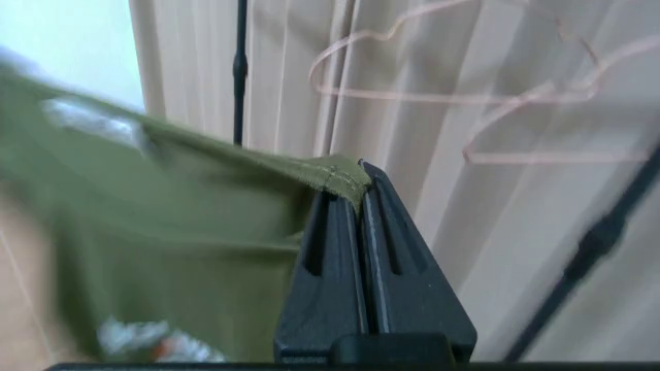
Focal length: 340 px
Prompt: pixel (x=442, y=49) or pixel (x=260, y=65) nearer to camera
Options: pixel (x=260, y=65) | pixel (x=442, y=49)
Response: pixel (x=442, y=49)

Prompt: Pixel (x=381, y=116) or pixel (x=80, y=39), which one's closer?
Options: pixel (x=381, y=116) | pixel (x=80, y=39)
Response: pixel (x=381, y=116)

Prompt: closer to camera: pixel (x=628, y=42) or pixel (x=15, y=330)?
Options: pixel (x=628, y=42) | pixel (x=15, y=330)
Response: pixel (x=628, y=42)

Prompt: What distance separates pixel (x=604, y=144) from the camera?
Options: 0.962 m | 0.575 m | 0.344 m
Response: 0.575 m

Prompt: How much is the distance from pixel (x=628, y=42) to pixel (x=381, y=116)?
Options: 0.455 m | 1.394 m | 2.441 m | 0.796 m
Response: 0.455 m

Prompt: Q: distance between pixel (x=442, y=49) and pixel (x=15, y=330)?
Options: 1.335 m | 0.888 m | 3.020 m | 2.008 m
Response: 1.335 m

Prompt: need distance pixel (x=604, y=144) to pixel (x=260, y=65)
Options: 0.383 m | 0.175 m | 0.839 m | 1.838 m
Response: 0.839 m

